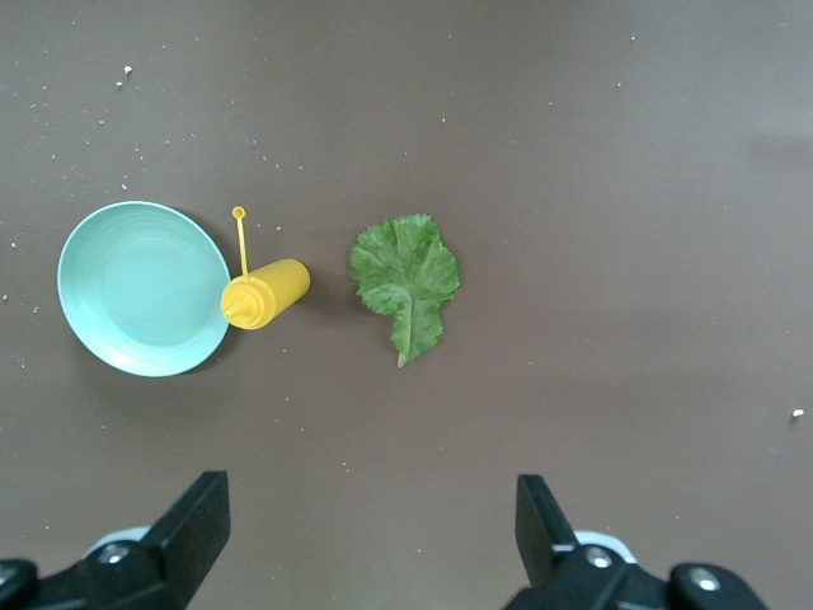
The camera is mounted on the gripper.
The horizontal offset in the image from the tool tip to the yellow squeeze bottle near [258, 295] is 0.11 m left.
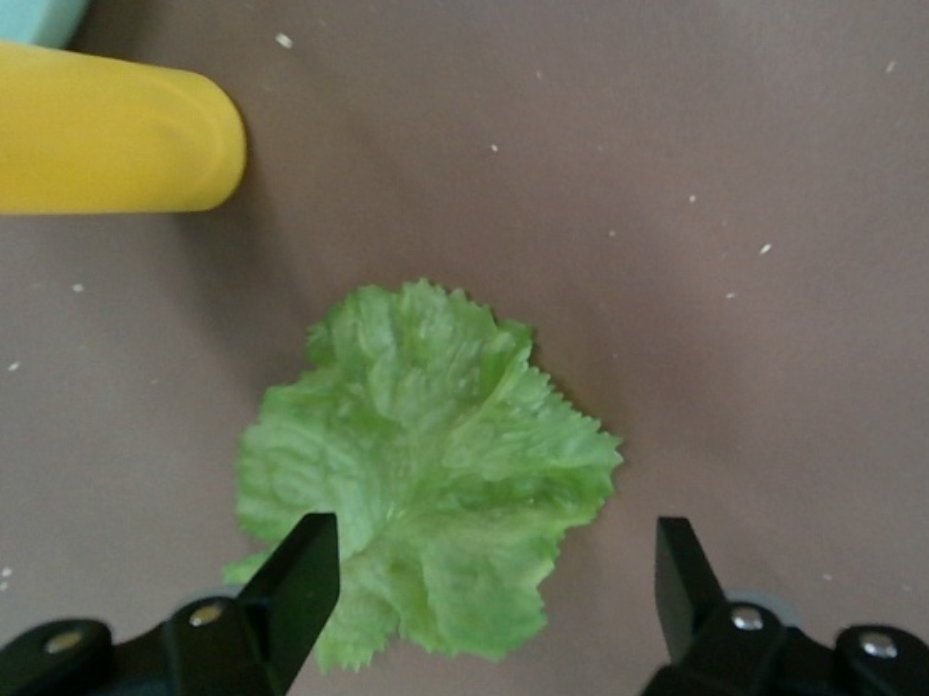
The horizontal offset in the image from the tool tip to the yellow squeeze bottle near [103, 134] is 0.11 m left.
